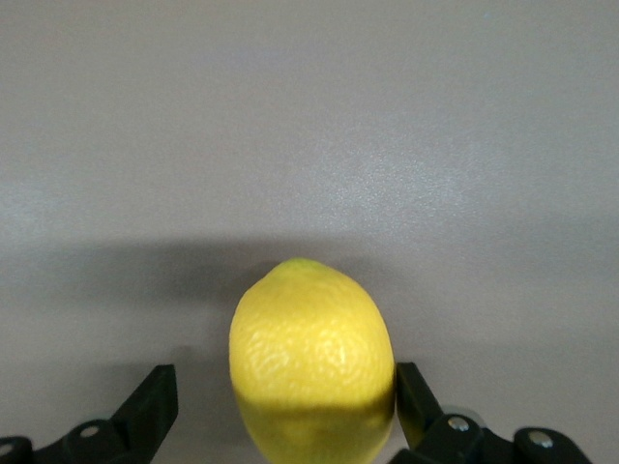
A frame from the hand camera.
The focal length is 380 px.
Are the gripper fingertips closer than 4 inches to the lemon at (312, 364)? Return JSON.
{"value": true}

